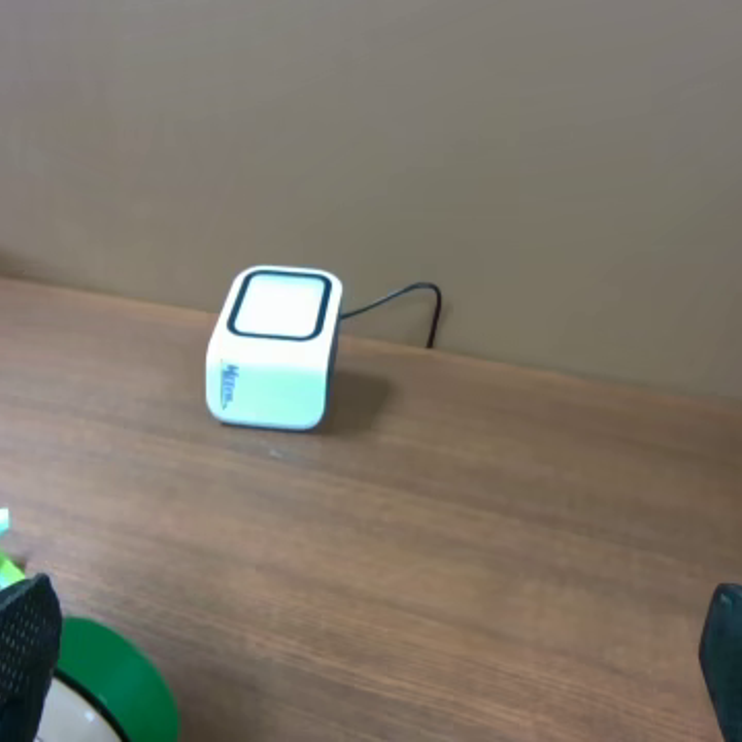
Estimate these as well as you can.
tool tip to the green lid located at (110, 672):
6.9 inches
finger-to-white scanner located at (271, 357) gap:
15.5 inches
